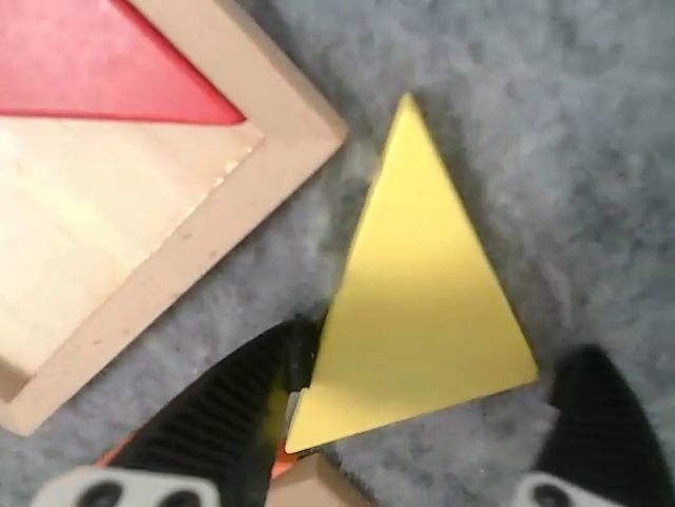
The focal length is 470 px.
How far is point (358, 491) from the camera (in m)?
0.14
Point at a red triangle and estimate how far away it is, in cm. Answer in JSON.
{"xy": [78, 58], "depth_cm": 7.5}
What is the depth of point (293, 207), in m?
0.10
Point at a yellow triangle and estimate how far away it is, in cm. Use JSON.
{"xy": [423, 337], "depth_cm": 10.4}
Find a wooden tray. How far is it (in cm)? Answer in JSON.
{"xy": [120, 211], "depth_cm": 9.7}
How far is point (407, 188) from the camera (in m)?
0.09
